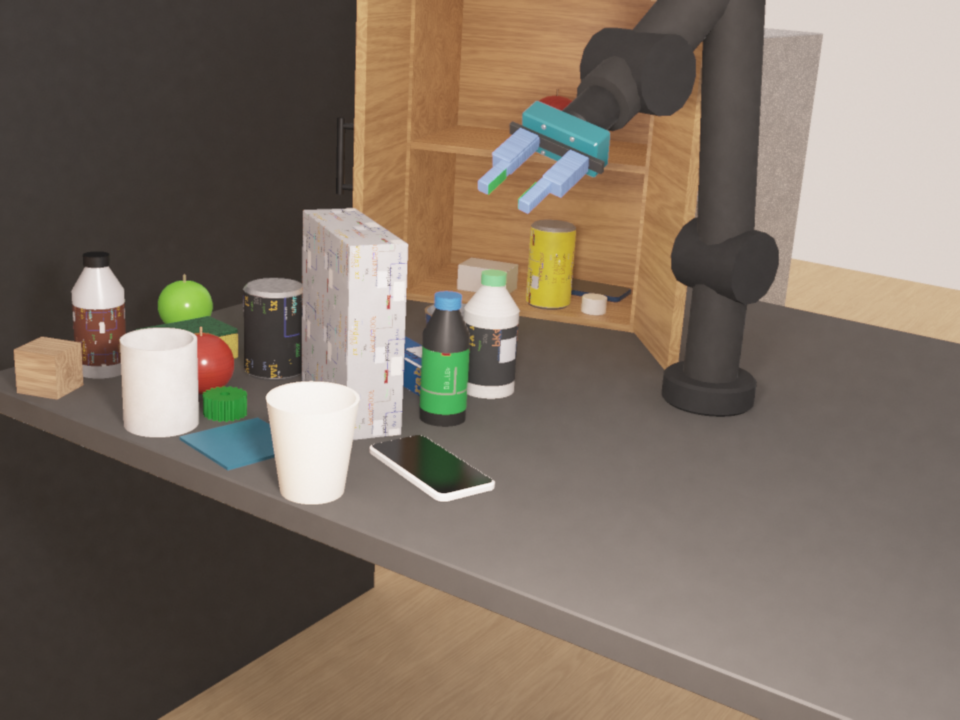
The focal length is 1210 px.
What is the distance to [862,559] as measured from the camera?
1.10 m

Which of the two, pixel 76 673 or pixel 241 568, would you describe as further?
pixel 241 568

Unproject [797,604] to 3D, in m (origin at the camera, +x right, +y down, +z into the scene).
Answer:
(0.267, 0.206, 1.013)

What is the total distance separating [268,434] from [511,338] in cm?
31.5

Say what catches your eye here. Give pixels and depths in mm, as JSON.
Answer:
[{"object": "box", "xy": [355, 313], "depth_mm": 1247}, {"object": "gear", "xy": [224, 404], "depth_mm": 1318}]

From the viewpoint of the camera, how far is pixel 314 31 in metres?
2.05

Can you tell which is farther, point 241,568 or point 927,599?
point 241,568

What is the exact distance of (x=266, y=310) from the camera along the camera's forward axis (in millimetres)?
1420

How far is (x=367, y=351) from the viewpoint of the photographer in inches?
49.86

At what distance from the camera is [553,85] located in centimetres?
186.0

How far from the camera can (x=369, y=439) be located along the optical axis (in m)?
1.30

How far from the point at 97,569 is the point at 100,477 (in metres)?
0.16

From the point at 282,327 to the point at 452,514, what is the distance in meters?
0.40

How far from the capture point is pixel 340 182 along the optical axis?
1.62 m

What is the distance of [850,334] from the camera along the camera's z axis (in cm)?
176.9

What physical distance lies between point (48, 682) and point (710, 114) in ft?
4.37

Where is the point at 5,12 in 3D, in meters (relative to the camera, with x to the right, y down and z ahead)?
(-0.616, -0.451, 1.565)

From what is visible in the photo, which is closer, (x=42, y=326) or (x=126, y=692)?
(x=42, y=326)
